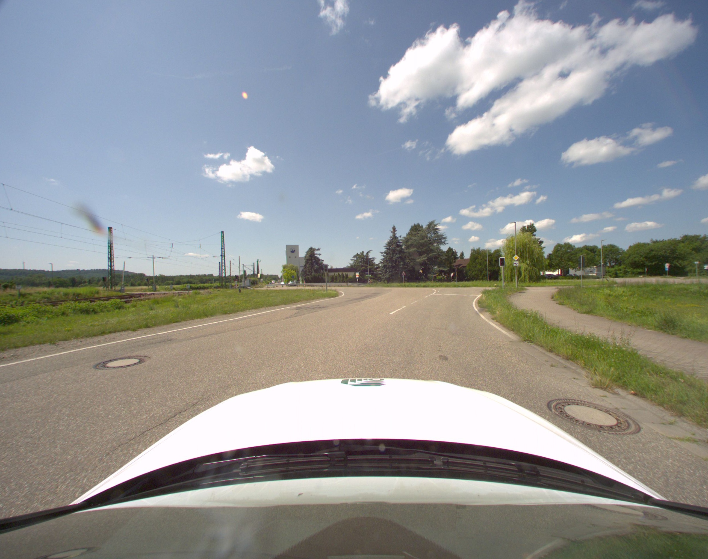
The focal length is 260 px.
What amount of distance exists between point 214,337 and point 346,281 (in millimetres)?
57580

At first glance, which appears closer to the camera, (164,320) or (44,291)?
(164,320)

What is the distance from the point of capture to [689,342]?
20.2 ft

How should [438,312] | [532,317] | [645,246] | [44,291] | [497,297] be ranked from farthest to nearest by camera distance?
[645,246] > [44,291] > [497,297] > [438,312] > [532,317]

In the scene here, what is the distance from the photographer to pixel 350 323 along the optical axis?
8.79m

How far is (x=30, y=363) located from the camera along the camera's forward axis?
4.70 metres

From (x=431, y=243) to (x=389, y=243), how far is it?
1604 cm

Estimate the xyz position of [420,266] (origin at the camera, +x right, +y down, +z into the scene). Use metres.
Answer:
(15.84, -2.93, 68.28)

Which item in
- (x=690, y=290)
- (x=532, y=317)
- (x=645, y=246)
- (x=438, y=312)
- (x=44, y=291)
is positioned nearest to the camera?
(x=532, y=317)

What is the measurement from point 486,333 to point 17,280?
4474 cm

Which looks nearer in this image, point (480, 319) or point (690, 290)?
point (480, 319)

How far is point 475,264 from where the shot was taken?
68668mm

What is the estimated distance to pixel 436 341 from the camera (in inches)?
251

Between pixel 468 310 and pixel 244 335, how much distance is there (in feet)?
31.3

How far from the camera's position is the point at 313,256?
226ft

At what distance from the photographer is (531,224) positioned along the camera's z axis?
72741 mm

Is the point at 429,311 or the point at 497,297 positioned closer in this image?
the point at 429,311

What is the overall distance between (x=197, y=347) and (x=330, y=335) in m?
3.02

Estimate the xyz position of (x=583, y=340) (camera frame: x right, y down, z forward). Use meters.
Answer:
(4.48, 1.24, 5.28)

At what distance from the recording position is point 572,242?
233 ft

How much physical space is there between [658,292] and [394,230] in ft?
163

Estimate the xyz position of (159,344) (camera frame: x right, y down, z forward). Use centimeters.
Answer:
(-458, 151, 609)

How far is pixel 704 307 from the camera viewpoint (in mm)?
16506
